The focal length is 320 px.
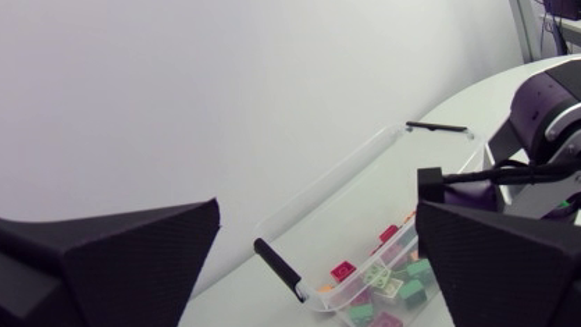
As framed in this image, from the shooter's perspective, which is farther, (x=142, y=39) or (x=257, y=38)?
(x=257, y=38)

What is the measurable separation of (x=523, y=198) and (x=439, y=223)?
0.10 metres

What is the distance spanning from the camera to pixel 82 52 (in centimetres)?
45.3

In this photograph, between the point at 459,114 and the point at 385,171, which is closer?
the point at 385,171

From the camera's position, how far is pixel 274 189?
2.229 feet

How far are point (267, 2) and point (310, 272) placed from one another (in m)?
0.52

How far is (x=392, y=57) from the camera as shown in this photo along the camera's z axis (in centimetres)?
77.0

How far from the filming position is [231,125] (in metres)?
0.62

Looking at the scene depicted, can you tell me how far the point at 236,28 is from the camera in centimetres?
58.1

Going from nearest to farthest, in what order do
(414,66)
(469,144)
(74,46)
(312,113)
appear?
(469,144)
(74,46)
(312,113)
(414,66)

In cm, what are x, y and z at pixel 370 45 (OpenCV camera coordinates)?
(19.9, -29.5, 73.2)

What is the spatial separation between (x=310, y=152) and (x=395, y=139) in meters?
0.26

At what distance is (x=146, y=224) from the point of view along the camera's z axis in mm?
72

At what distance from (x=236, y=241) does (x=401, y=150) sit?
388 mm

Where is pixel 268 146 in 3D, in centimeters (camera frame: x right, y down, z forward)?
(-4.5, -3.4, 65.9)

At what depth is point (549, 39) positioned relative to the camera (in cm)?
111.7

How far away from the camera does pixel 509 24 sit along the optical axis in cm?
104.2
